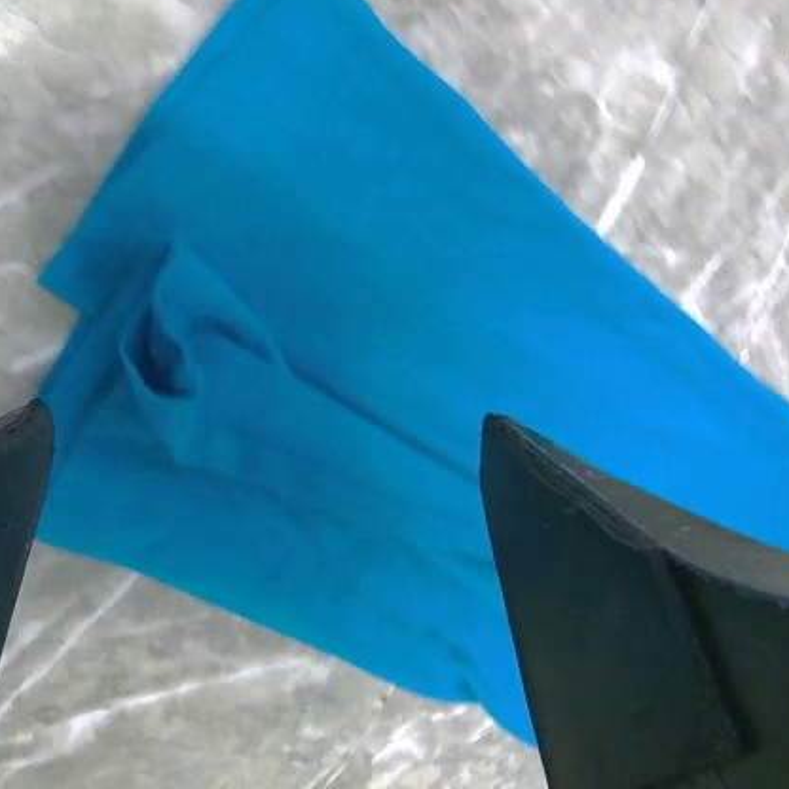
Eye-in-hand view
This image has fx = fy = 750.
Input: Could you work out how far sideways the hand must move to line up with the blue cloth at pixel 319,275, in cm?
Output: 1.3 cm to the right.
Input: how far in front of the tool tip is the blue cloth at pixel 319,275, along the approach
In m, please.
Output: 0.083 m.
